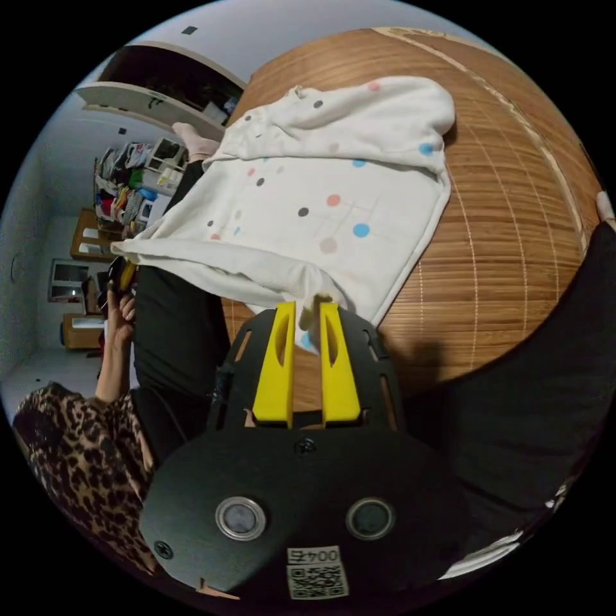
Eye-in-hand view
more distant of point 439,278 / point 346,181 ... point 346,181
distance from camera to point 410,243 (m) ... 0.180
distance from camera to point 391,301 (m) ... 0.194
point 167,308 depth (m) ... 0.300
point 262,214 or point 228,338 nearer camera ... point 262,214
